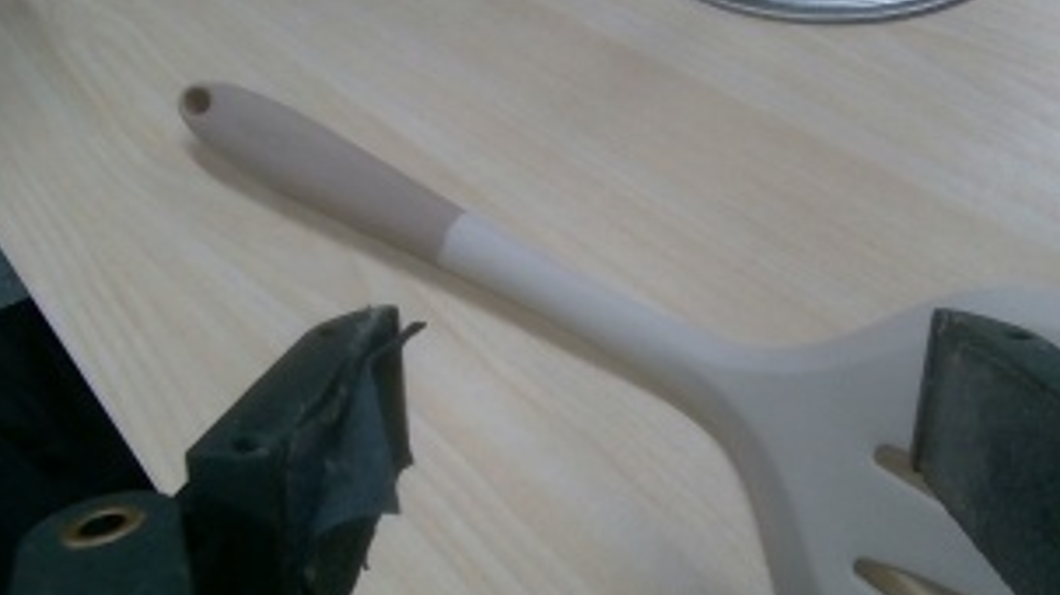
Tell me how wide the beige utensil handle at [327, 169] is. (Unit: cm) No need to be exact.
2 centimetres
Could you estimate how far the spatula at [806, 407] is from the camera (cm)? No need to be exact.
17 centimetres
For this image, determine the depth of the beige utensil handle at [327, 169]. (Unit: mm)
217 millimetres
